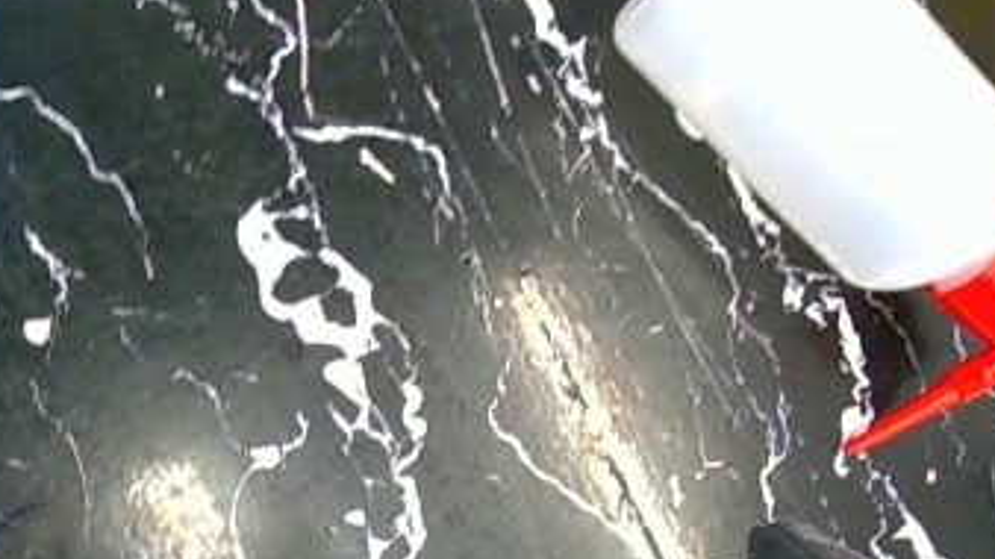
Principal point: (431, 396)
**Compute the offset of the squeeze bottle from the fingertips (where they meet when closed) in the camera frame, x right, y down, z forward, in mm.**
(86, -104, 124)

